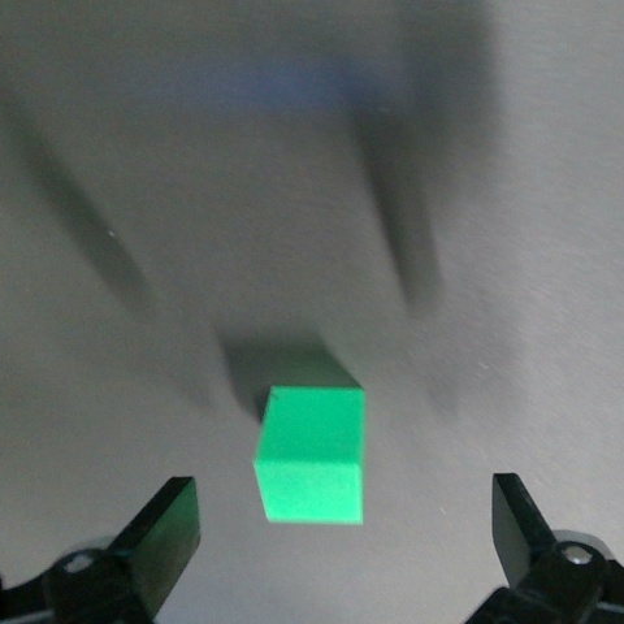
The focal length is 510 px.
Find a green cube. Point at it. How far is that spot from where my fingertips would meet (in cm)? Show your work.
Where the fingertips would meet: at (346, 508), depth ≈ 16.4 cm
Green cube: at (310, 454), depth ≈ 16.7 cm
Forward = object depth - fingertip depth = 16.7 - 16.4 = 0.3 cm
Right of the fingertips ≈ -1.2 cm
Down from the fingertips ≈ -1.7 cm
Distance = √(forward² + right² + down²) = √(0.3² + (-1.2)² + (-1.7)²) = 2.1 cm
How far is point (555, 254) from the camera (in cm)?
15.4
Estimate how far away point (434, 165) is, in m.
0.138
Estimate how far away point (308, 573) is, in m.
0.277
